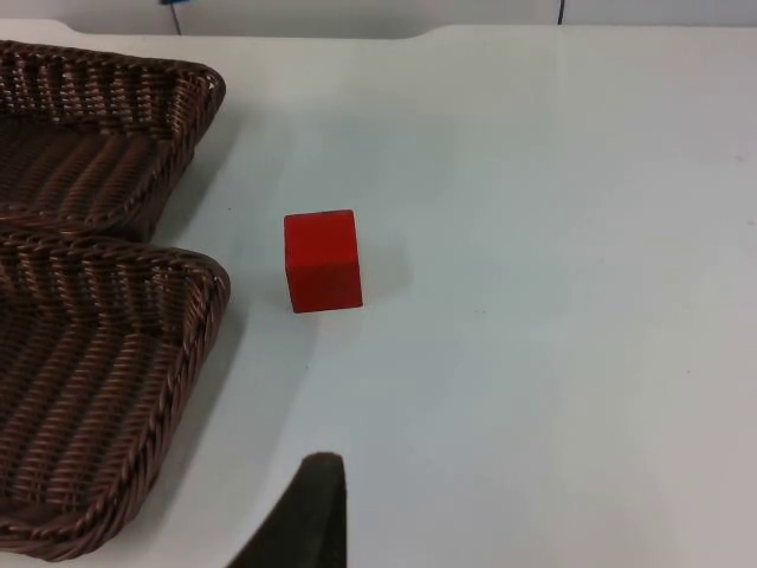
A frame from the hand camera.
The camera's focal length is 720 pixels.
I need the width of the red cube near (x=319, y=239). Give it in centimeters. 5 centimeters or so.
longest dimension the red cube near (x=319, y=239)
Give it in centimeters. Roughly 7 centimeters at its longest.
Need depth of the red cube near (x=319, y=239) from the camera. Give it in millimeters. Close to 475 millimeters.
